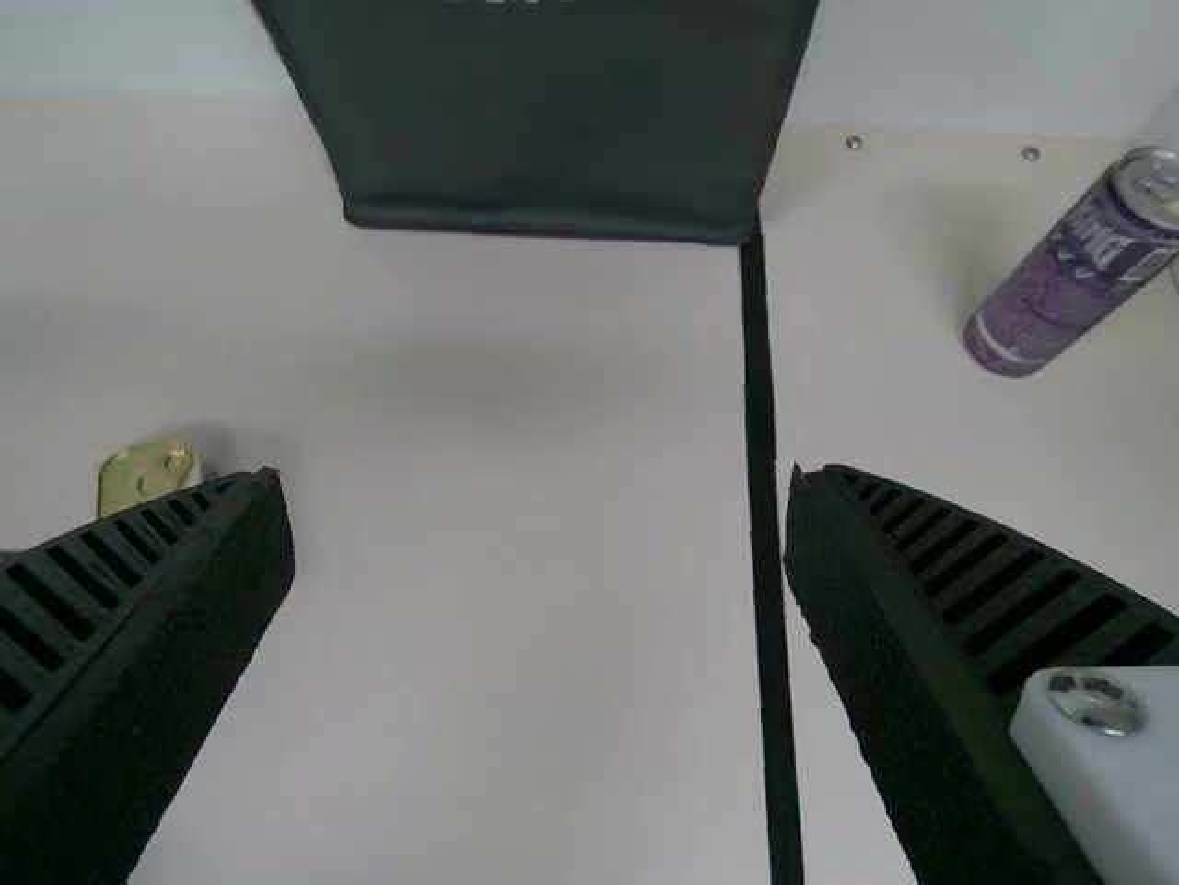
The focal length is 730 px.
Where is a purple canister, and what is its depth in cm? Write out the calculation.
Pixel: (1115, 238)
Edges: (1050, 232), (1124, 302)
Apparent span = sqrt((1124 - 1050)**2 + (302 - 232)**2) = 102 px
Physical span ~ 5.6 cm
Distance from the camera = focal length * physical span / apparent span = 730 * 5.6 / 102 = 40.1 cm
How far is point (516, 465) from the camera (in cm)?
46.0
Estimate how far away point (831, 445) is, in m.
0.470
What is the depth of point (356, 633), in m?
0.416
